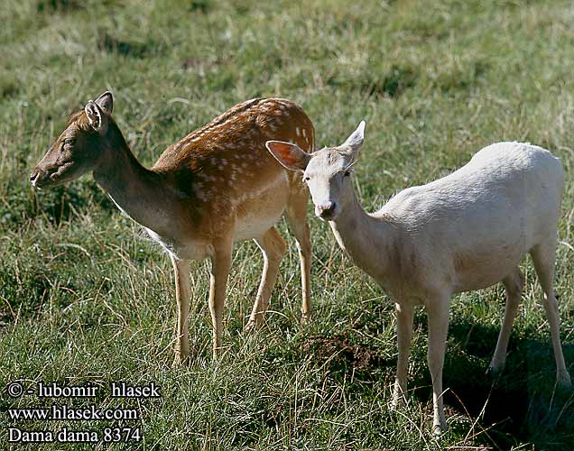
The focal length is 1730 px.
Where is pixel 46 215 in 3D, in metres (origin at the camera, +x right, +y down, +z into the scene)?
(-1.99, -0.09, 14.25)

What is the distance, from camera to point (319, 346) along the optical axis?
10805 millimetres

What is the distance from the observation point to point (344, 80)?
60.4 ft

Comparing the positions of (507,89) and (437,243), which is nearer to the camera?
(437,243)

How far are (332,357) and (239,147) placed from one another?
1620 mm

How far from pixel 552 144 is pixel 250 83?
456 centimetres

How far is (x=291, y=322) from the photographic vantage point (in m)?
11.4

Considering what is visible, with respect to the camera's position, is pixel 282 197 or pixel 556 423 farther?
pixel 282 197

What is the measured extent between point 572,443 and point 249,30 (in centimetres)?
1179

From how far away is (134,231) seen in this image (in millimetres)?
13367

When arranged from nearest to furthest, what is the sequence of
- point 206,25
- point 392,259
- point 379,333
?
point 392,259 → point 379,333 → point 206,25

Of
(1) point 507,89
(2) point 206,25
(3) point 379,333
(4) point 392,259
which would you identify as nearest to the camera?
(4) point 392,259

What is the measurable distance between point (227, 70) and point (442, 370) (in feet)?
30.2

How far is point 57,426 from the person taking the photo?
9.26 meters

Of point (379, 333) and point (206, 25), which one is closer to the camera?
point (379, 333)

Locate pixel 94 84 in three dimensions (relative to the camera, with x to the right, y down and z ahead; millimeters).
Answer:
(-2094, -1535, 18750)

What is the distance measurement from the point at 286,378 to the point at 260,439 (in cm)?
98

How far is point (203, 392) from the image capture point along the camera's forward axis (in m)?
9.62

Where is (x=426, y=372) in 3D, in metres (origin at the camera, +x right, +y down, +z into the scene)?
(0.86, 0.91, 10.66)

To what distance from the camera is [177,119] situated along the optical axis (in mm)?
17219

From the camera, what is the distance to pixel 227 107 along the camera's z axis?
57.5 feet

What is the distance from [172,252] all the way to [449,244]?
1.98 m

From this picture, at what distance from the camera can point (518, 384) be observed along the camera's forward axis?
10.6m
